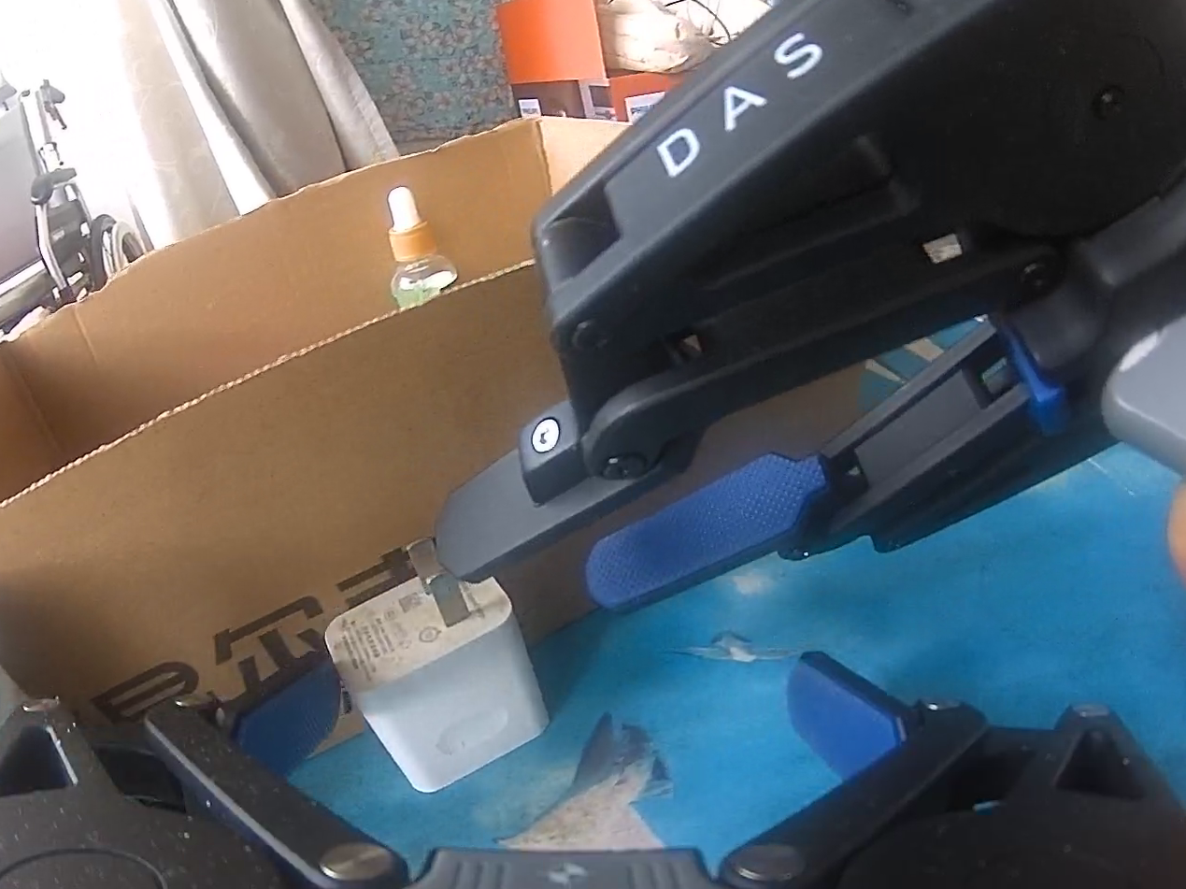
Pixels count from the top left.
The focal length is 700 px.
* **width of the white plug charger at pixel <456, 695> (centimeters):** 4
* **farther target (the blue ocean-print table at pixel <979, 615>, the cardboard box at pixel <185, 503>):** blue ocean-print table
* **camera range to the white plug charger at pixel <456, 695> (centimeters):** 17
